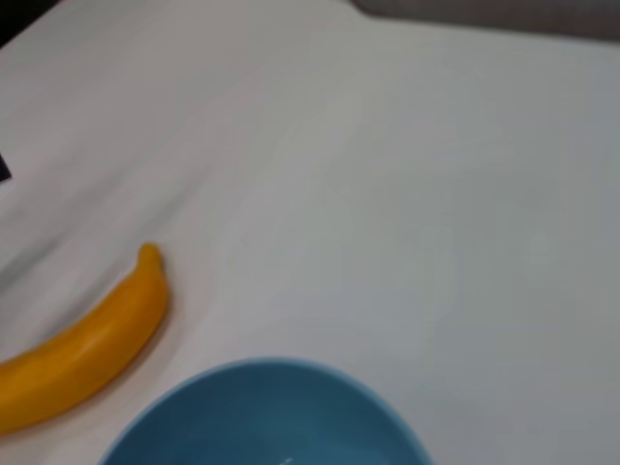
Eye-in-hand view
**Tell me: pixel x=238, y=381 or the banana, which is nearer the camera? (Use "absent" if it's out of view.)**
pixel x=238, y=381

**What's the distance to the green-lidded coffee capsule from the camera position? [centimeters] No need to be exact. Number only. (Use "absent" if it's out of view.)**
absent

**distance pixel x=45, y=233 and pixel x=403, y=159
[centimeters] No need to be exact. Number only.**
28

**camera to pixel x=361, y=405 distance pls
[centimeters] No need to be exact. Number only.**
25

